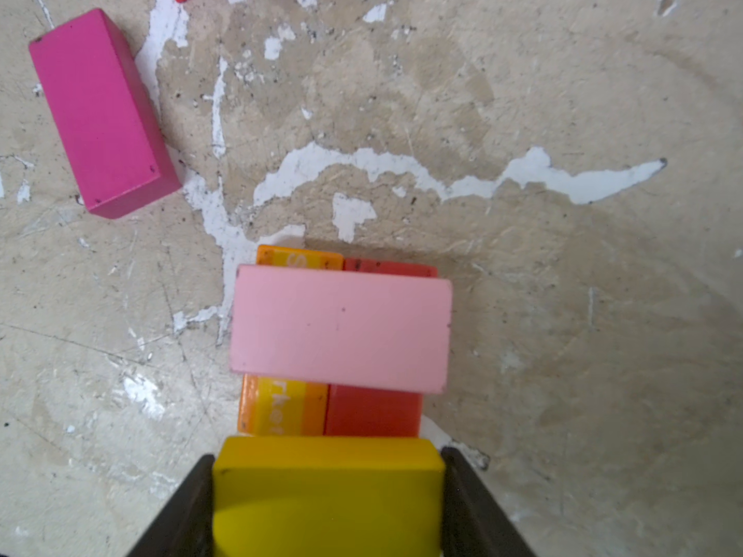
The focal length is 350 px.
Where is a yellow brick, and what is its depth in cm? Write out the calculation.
Position in the image: (327, 509)
Endpoints: (214, 507), (442, 507)
Size in pixels = 442 − 214 = 228 px
Real size ≈ 5.5 cm
Depth = focal length × real size ÷ size in pixels = 350 × 5.5 ÷ 228 = 8.4 cm
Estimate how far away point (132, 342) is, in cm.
13.1
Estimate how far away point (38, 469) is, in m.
0.132
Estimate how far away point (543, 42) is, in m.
0.124
